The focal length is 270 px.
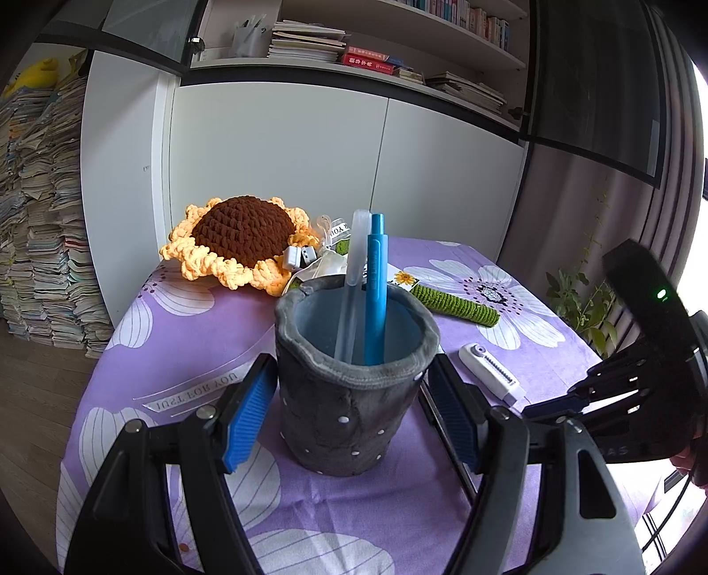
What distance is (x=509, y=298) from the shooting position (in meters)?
0.38

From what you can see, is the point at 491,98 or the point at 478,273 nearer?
the point at 478,273

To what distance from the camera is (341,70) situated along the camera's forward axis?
0.49 m

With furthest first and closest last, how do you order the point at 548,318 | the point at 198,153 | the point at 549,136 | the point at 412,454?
the point at 549,136
the point at 198,153
the point at 548,318
the point at 412,454

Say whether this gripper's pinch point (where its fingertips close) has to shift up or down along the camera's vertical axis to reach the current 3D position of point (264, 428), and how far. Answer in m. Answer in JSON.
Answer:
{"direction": "down", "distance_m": 0.056}

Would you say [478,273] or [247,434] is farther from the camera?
[478,273]

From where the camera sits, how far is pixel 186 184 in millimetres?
522

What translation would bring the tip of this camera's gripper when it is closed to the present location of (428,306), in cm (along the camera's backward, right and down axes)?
(-17.4, 8.4, -1.5)

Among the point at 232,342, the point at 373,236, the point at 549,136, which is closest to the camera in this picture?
the point at 373,236

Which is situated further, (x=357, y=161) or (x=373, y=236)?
(x=357, y=161)

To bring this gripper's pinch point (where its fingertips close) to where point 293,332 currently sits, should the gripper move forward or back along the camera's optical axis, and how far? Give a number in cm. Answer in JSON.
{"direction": "back", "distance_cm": 3.5}

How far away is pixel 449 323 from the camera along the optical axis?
0.967 ft

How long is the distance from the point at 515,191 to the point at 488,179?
15.2cm

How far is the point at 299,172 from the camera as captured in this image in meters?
0.59

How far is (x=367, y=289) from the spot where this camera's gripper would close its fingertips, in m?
0.04

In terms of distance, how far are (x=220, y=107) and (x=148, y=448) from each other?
2.134 feet

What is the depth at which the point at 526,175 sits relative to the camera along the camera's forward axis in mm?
781

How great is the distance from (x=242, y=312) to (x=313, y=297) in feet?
0.54

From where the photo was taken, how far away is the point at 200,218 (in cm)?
31.6

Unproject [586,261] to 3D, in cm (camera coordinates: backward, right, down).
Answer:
(-54.4, 63.3, -7.6)

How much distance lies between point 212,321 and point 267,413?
0.12m

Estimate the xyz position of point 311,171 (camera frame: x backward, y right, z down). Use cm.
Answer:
(-60.2, -10.6, -28.1)

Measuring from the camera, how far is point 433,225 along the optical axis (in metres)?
0.78

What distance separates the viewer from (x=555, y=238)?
70.2cm

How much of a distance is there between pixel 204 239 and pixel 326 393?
25.3 centimetres

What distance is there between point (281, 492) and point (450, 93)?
1002 mm

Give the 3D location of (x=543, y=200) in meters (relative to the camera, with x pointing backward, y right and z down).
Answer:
(-0.732, 0.643, -0.305)
